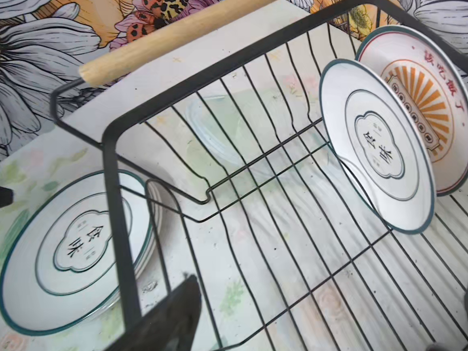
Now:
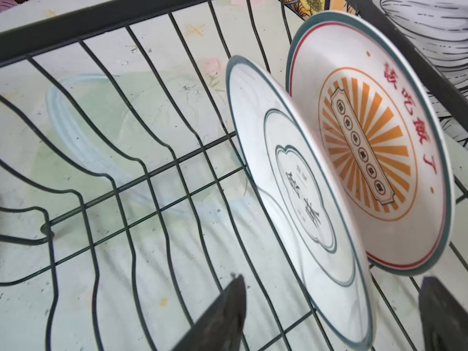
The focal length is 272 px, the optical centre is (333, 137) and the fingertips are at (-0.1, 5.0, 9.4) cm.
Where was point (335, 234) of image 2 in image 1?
[404, 161]
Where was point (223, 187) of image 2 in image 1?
[315, 158]
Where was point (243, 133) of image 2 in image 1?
[329, 116]
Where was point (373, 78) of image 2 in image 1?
[417, 62]
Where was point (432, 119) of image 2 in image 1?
[457, 77]
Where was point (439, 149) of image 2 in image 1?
[463, 94]
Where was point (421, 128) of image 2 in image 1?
[451, 85]
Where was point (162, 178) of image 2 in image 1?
[274, 155]
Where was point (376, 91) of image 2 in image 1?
[420, 70]
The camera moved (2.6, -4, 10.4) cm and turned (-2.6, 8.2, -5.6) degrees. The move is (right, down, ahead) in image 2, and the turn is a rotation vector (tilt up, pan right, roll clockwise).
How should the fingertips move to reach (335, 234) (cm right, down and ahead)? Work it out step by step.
In image 1: (404, 161)
Lens distortion: small
Without the rotation = (404, 161) rotated by (2.6, -8.2, 5.6) degrees = (362, 153)
Shift in y = 153 - 234 = -81 px
Pixels from centre = 153 - 137 = 16 px
Depth = (focal length * move down - pixels from centre * move ahead) / shift = (272 * (-4) - 16 * 10.4) / (-81) = (-1088 - 166.4) / (-81) = -1254.4 / (-81) = 15.5 cm
Right of the camera ~ 0.1 cm
Down from the camera ~ 5.2 cm
Offset = (right, down, depth) - fingertips = (0.1, 5.2, 15.5) - (-0.1, 5.0, 9.4) = (0.2, 0.2, 6.1) cm
Would the fingertips close on that exact spot? no
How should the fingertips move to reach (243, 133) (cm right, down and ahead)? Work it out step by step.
In image 1: (329, 116)
Lens distortion: small
Without the rotation = (329, 116) rotated by (2.6, -8.2, 5.6) degrees = (292, 101)
Shift in x = 292 - 243 = 49 px
Pixels from centre = 292 - 333 = -41 px
Depth = (focal length * move right - pixels from centre * move ahead) / shift = (272 * 2.6 - (-41) * 10.4) / 49 = (707.2 - (-426.4)) / 49 = 1133.6 / 49 = 23.1 cm
Right of the camera = (x - centre x) * depth / focal length = (243 - 333) * 23.1 / 272 = -7.6 cm
Down from the camera = (y - centre y) * depth / focal length = (133 - 137) * 23.1 / 272 = -0.3 cm
Offset = (right, down, depth) - fingertips = (-7.6, -0.3, 23.1) - (-0.1, 5.0, 9.4) = (-7.5, -5.3, 13.7) cm
Would the fingertips close on that exact spot? no
